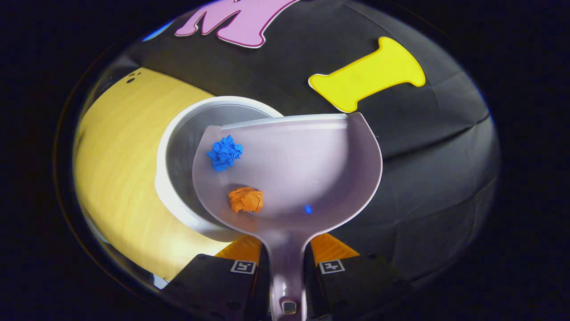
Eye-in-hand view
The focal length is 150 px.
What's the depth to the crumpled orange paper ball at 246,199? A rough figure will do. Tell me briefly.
15 cm or so.
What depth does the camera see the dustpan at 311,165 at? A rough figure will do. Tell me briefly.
Roughly 17 cm from the viewpoint.
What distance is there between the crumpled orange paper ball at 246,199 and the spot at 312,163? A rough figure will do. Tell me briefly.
approx 9 cm
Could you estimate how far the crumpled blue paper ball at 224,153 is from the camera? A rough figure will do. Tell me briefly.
It's 17 cm away.
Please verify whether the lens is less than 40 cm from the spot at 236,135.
Yes.
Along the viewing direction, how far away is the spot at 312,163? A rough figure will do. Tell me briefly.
The spot at 312,163 sits about 17 cm away.
